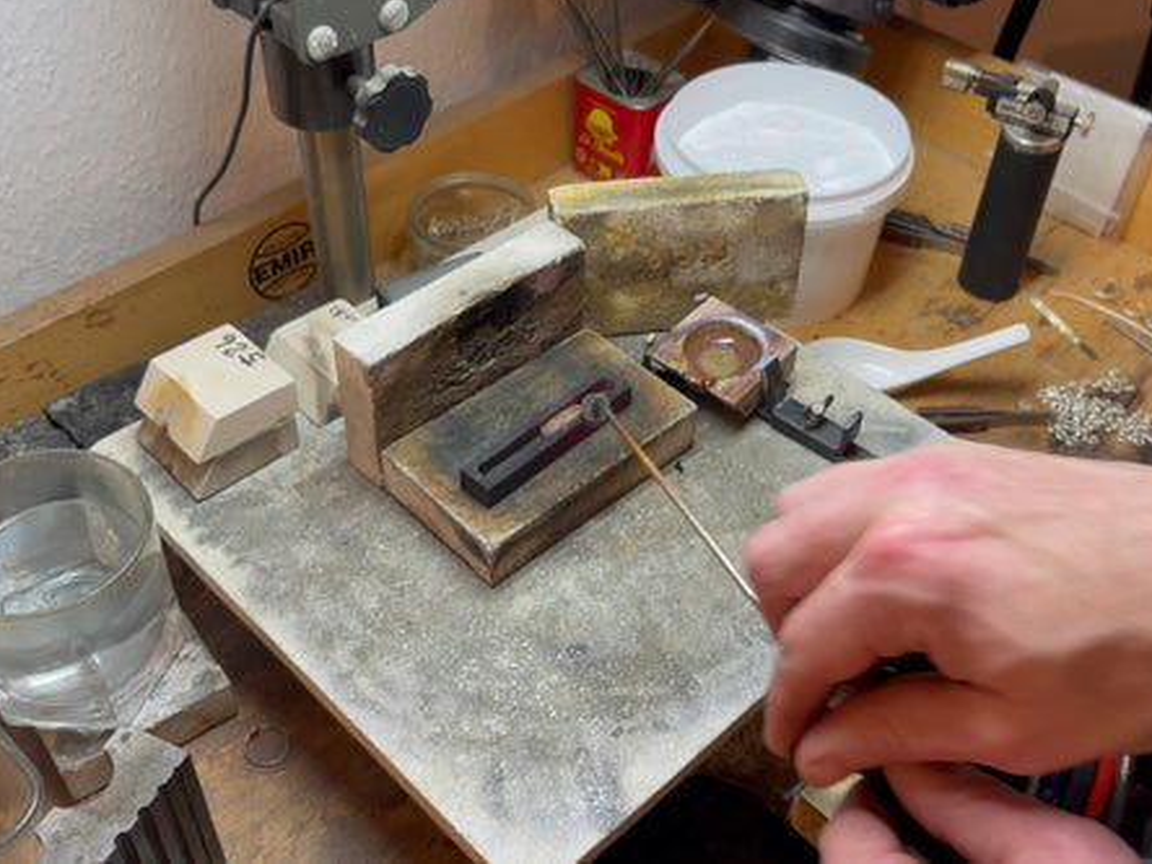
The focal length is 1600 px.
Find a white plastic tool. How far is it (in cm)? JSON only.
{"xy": [912, 361], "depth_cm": 80.3}
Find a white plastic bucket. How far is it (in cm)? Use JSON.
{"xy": [808, 144], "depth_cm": 86.0}
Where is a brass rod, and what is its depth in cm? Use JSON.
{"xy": [675, 499], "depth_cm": 63.4}
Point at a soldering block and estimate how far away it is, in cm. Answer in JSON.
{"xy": [553, 481], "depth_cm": 64.7}
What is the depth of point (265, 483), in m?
0.673
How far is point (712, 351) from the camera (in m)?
0.712
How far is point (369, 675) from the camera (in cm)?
61.2
